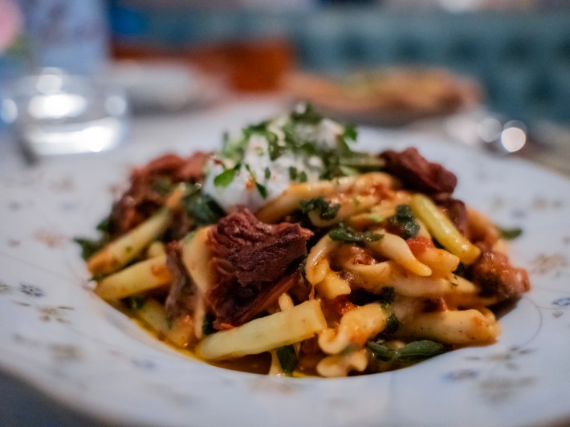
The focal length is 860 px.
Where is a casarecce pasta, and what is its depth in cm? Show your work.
Position in the image: (305, 254)
Edge pixels: (80, 241), (527, 276)
Size in the image = √((527 − 80)² + (276 − 241)²) = 448 px
True size ≈ 16.1 cm
Depth = focal length × true size ÷ size in the image = 860 × 16.1 ÷ 448 = 30.9 cm
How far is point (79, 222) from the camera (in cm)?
36.7
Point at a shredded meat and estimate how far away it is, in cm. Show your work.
Position in the image: (252, 264)
Edge pixels: (217, 327), (276, 224)
Size in the image = √((276 − 217)² + (327 − 224)²) = 119 px
True size ≈ 4.1 cm
Depth = focal length × true size ÷ size in the image = 860 × 4.1 ÷ 119 = 29.6 cm
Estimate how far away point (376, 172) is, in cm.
34.0
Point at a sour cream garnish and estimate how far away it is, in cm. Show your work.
Position in the image: (265, 170)
Edge pixels: (205, 193), (344, 127)
Size in the image = √((344 − 205)² + (193 − 127)²) = 154 px
True size ≈ 5.8 cm
Depth = focal length × true size ÷ size in the image = 860 × 5.8 ÷ 154 = 32.4 cm
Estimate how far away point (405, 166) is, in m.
0.331
